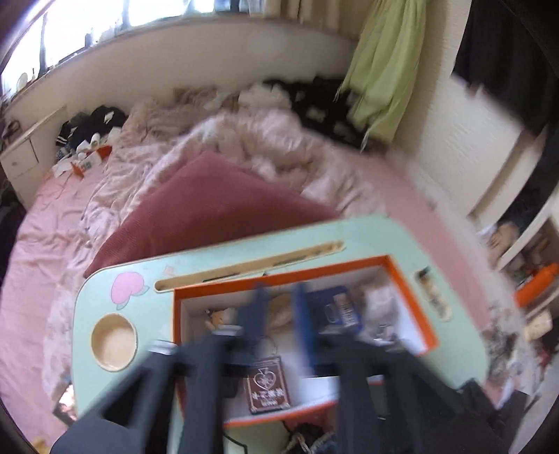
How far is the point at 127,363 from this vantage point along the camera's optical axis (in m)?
0.176

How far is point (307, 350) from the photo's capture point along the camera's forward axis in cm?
7.4

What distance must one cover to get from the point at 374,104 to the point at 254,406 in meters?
1.090

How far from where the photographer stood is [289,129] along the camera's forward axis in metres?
0.676

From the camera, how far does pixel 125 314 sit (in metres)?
0.220

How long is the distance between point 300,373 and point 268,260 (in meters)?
0.165

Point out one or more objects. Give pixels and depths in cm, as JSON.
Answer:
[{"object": "blue tin", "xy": [338, 307], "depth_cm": 24.2}, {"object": "maroon card pack", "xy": [267, 391], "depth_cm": 17.6}, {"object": "maroon cushion", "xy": [210, 210], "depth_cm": 32.6}]

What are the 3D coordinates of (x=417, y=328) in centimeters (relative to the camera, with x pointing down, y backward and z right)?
(10.6, -19.1, 15.8)

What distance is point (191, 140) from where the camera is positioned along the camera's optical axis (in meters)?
0.506

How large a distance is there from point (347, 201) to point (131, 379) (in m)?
0.687

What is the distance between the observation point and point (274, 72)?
3.337 ft

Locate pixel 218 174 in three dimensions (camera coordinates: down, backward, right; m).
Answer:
(-0.112, -0.374, -0.109)

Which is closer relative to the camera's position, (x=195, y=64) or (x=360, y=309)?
(x=360, y=309)

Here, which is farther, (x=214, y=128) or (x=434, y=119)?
(x=434, y=119)

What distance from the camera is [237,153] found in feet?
1.930

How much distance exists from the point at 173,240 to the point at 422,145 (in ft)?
3.445

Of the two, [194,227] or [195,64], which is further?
[195,64]

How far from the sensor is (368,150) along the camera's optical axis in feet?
3.393
